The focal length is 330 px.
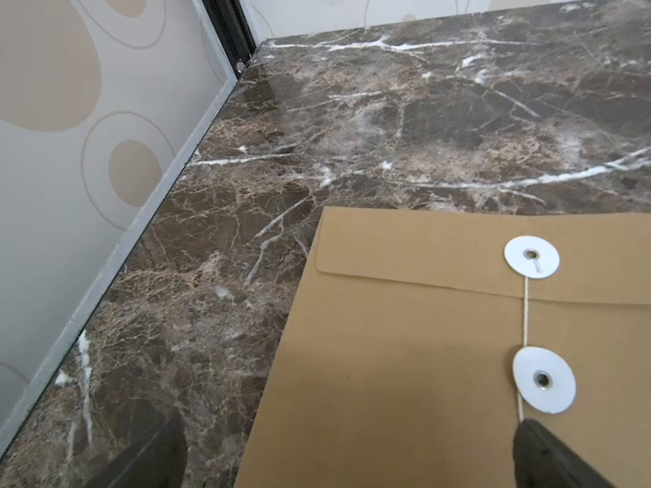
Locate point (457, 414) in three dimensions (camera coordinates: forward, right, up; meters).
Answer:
(0.135, 0.055, -0.067)

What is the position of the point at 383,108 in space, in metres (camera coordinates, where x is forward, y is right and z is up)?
(0.269, 0.048, 0.102)

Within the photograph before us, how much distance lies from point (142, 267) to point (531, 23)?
37.0 cm

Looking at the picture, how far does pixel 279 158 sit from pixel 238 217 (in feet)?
0.191

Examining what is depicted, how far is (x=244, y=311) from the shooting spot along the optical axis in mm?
194

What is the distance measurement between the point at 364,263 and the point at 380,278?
12 mm

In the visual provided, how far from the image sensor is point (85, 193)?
0.285 meters

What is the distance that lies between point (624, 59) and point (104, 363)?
1.301 feet

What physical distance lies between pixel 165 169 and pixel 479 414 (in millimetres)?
345

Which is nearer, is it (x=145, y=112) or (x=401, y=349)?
(x=401, y=349)

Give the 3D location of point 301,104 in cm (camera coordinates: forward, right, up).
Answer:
(30.3, -2.0, 11.6)

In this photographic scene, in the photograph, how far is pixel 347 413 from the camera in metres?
0.147

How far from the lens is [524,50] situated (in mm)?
267

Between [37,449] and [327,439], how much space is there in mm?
154

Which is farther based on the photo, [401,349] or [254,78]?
[254,78]

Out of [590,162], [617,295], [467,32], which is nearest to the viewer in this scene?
[617,295]

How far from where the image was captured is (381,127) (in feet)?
0.843

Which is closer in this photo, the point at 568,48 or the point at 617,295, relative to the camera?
the point at 617,295

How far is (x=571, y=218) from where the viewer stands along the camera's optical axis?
17.1 centimetres

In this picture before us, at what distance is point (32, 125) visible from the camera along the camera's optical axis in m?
0.250

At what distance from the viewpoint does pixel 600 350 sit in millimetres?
133

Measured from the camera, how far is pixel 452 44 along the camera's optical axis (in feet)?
0.979

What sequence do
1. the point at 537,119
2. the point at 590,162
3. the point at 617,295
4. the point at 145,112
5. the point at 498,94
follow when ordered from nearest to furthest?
1. the point at 617,295
2. the point at 590,162
3. the point at 537,119
4. the point at 498,94
5. the point at 145,112
